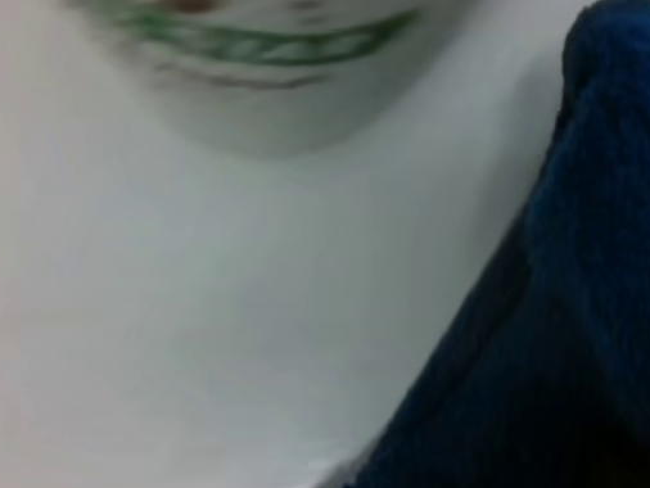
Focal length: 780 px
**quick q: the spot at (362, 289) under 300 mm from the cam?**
yep

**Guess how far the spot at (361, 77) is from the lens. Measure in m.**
about 0.152 m

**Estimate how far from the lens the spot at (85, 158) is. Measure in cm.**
about 14.7 cm

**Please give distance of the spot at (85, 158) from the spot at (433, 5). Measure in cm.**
about 7.3 cm

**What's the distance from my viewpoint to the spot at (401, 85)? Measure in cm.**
about 15.2 cm

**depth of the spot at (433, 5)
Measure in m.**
about 0.156 m

